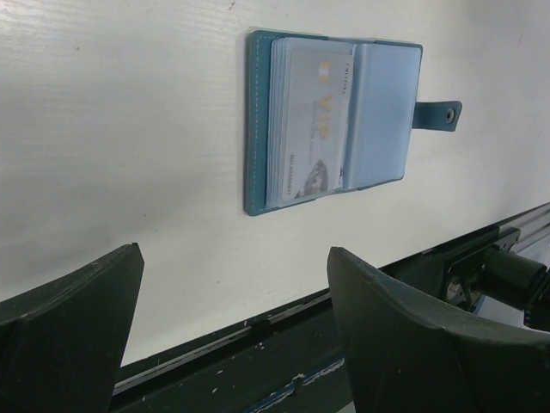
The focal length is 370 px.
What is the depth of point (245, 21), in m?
0.19
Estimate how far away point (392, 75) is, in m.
0.26
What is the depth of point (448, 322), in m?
0.07
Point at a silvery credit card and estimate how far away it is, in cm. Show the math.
Position in the image: (319, 95)
Edge pixels: (308, 198), (322, 51)
Span in the image = sqrt((322 - 308)**2 + (198 - 51)**2) = 148 px
Real span ~ 8.8 cm
Distance = focal length * real span / span in the image = 370 * 8.8 / 148 = 22.0 cm
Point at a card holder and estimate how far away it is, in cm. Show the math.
Position in the image: (388, 112)
Edge pixels: (351, 190), (355, 39)
Span in the image = sqrt((355 - 351)**2 + (190 - 39)**2) = 151 px
Real span ~ 10.0 cm
Distance = focal length * real span / span in the image = 370 * 10.0 / 151 = 24.5 cm
